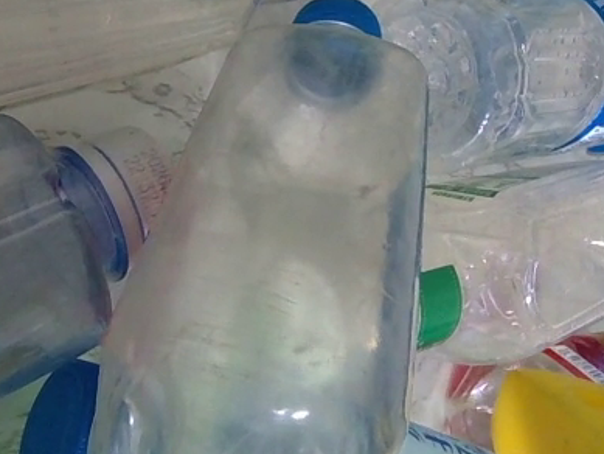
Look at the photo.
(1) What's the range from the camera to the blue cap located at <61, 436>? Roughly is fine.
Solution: 13 centimetres.
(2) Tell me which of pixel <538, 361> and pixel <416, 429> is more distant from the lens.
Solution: Pixel <538, 361>.
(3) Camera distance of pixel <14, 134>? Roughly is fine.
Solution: 11 centimetres.
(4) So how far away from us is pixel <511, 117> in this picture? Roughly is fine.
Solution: 20 centimetres.
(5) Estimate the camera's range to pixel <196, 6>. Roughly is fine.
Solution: 18 centimetres.
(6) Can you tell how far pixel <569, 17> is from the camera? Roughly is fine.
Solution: 22 centimetres.
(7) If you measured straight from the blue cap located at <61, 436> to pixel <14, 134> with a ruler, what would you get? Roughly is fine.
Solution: 6 centimetres.
